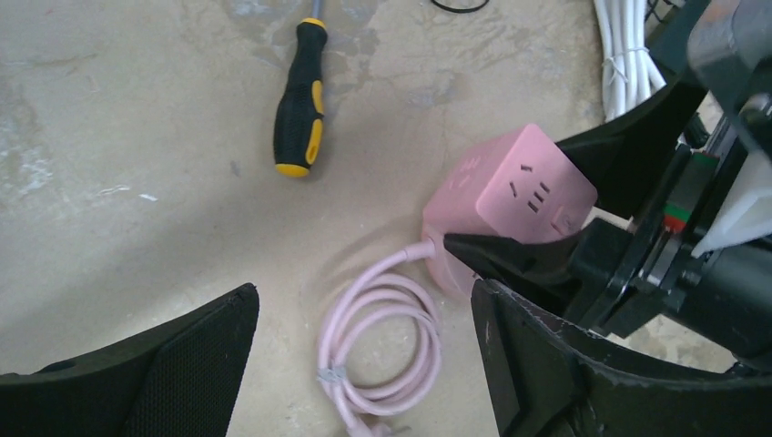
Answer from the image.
Prompt: Reading the photo row by row from the bottom, which of the plug @ 515,193 or the screwdriver @ 301,108 would you reach first? Answer in JSON.
Response: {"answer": "the plug"}

Prompt: If you spun the picture half a turn, which of the plug @ 515,193 or the screwdriver @ 301,108 would sit lower in the frame? Answer in JSON.
Response: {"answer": "the screwdriver"}

Prompt: If you removed whichever of the plug @ 515,193 or the screwdriver @ 301,108 is further left in the image, which would remain? Answer in JSON.
Response: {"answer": "the plug"}

